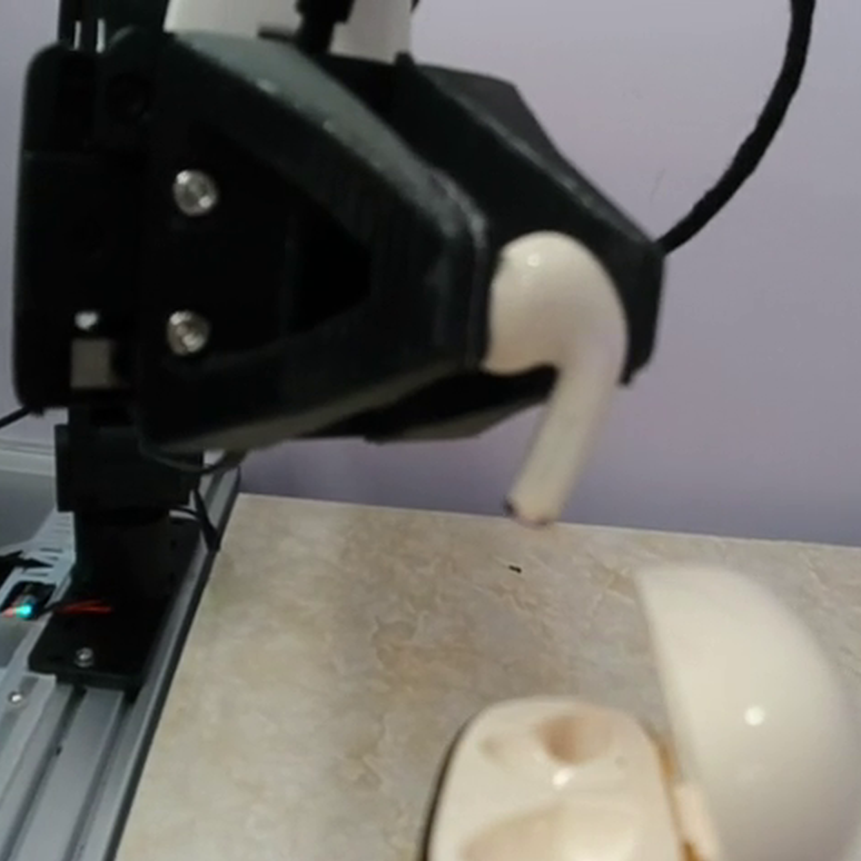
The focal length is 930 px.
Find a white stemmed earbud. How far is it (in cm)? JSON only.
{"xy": [556, 313], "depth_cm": 9.5}
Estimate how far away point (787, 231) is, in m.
0.781
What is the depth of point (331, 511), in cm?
74.8
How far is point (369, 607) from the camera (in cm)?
62.6
